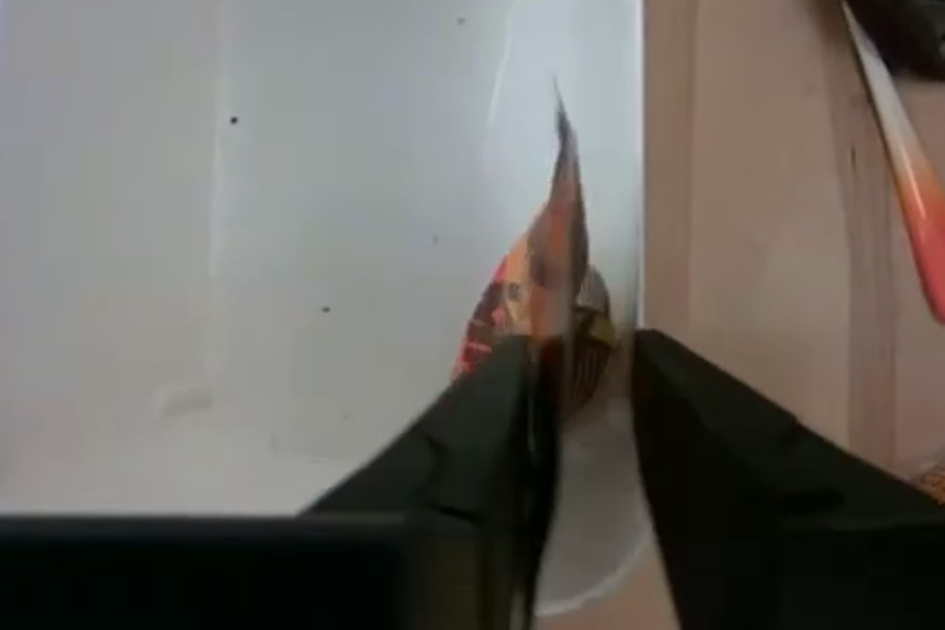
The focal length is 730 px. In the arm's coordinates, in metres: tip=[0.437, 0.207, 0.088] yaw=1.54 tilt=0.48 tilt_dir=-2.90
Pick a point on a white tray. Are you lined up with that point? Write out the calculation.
White tray: at (242, 139)
Going straight down, the gripper lands at: (582, 361)
Gap right in the image ≈ -0.109 m
Gap up in the image ≈ 0.063 m
Image right, in the arm's axes = (cos(yaw), sin(yaw)) = (cos(1.54), sin(1.54)) = (0.031, 1.000)
Image up, in the arm's axes = (-sin(yaw), cos(yaw)) = (-1.000, 0.031)
Move = gap right · image right + gap up · image up = -0.109 · (0.031, 1.000) + 0.063 · (-1.000, 0.031) = (-0.066, -0.107) m
New position = tip + move = (0.437, 0.207) + (-0.066, -0.107) = (0.371, 0.100) m
Distance to move = √((-0.066)² + (-0.107)²) = 0.126 m
Lined up (within 0.02 m)? 0.126 ≥ 0.02, so no
